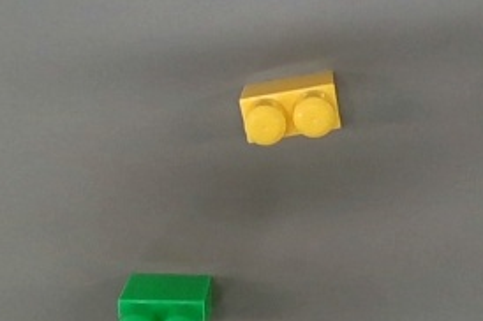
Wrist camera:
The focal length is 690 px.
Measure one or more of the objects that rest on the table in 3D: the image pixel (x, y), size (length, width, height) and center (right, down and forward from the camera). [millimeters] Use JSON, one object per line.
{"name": "yellow toy brick", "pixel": [272, 111], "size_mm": [61, 31, 53], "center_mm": [32, -36, 450]}

